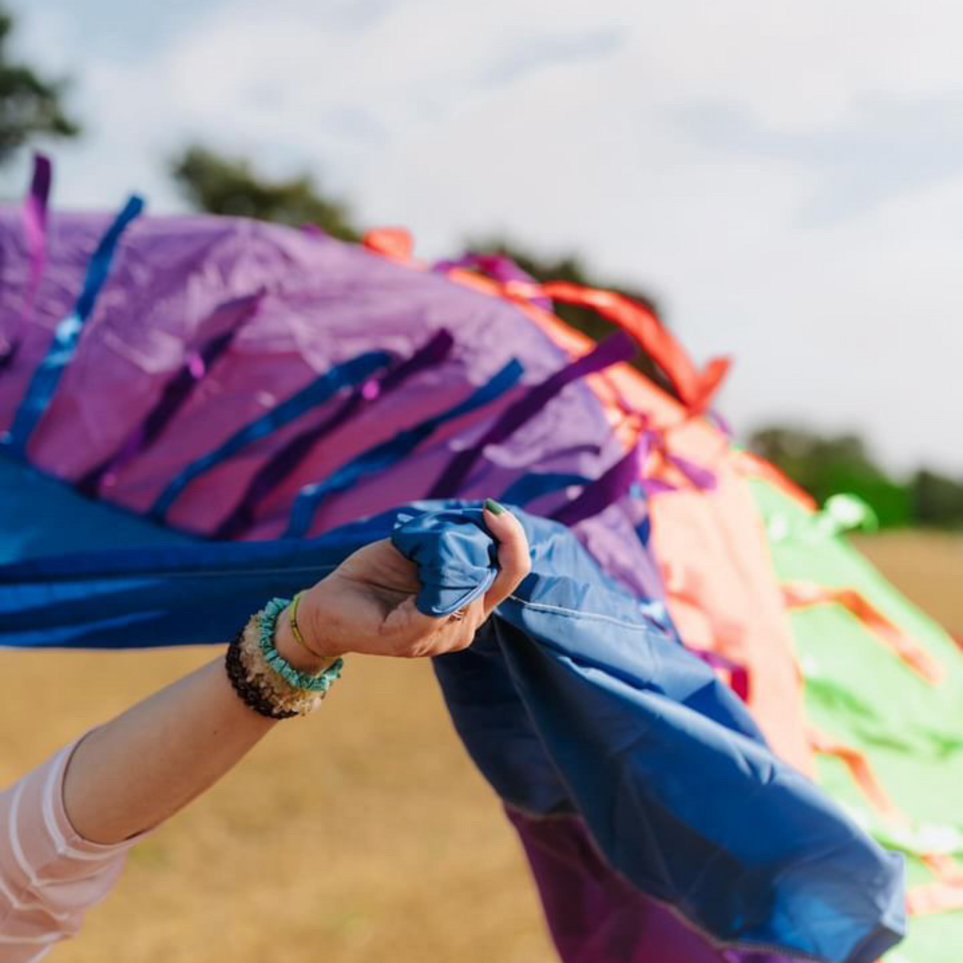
- Width across the stacked bracelet seen at column 274, row 670, please.
- Just about 7cm.
- I'm curious how long the turquoise beaded bracelet seen at column 283, row 664 is.
- It's 7cm long.
- Compute the depth of the black beaded bracelet seen at column 248, row 687 in camera coordinates.
- About 130cm.
- If you measured the blue ribbon seen at column 392, row 450 with a tape, what would you get along its longest side?
- close to 23cm
- between the turquoise beaded bracelet seen at column 283, row 664 and the orange ribbon seen at column 869, row 620 which is further from camera
- My answer is the orange ribbon.
- Next: the stacked bracelet seen at column 274, row 670 or the purple ribbon seen at column 326, row 428, which is closer to the camera?
- The closer one is the stacked bracelet.
- What's the end-to-end length of the purple ribbon seen at column 326, row 428?
- Estimated 25cm.
